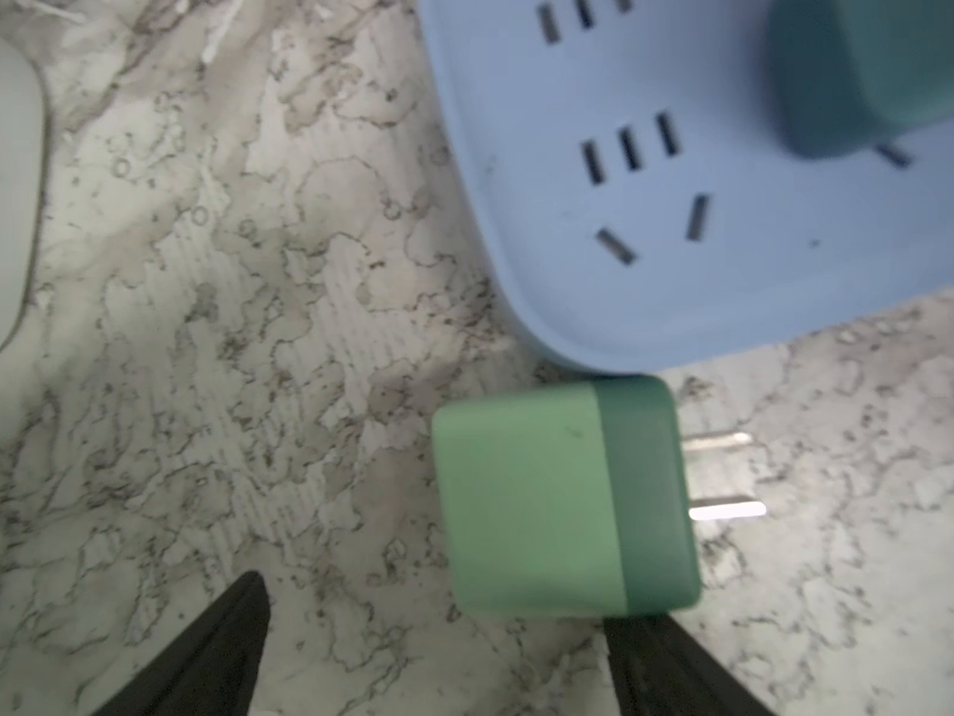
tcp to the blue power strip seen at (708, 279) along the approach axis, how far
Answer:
1.8 cm
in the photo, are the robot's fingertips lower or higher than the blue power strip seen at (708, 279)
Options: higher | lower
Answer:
lower
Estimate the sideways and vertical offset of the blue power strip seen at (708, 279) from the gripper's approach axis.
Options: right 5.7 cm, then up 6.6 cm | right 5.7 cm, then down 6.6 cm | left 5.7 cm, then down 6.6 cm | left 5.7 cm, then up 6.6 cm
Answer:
right 5.7 cm, then up 6.6 cm
